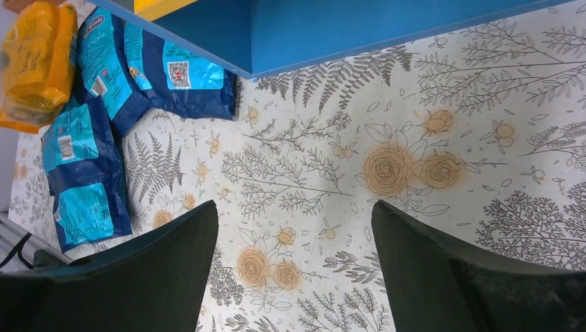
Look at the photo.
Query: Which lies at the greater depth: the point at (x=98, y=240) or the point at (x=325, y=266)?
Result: The point at (x=98, y=240) sits farther back.
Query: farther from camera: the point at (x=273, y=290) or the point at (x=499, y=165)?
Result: Looks like the point at (x=273, y=290).
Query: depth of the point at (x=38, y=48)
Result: About 37.4 cm from the camera.
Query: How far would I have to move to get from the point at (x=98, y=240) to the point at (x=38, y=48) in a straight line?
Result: About 26.0 cm.
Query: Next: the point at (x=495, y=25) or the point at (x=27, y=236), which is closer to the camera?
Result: Closer: the point at (x=495, y=25)
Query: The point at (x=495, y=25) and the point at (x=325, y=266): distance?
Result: My estimate is 23.8 cm.
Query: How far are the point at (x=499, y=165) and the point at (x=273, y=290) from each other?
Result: Straight line: 22.8 cm.
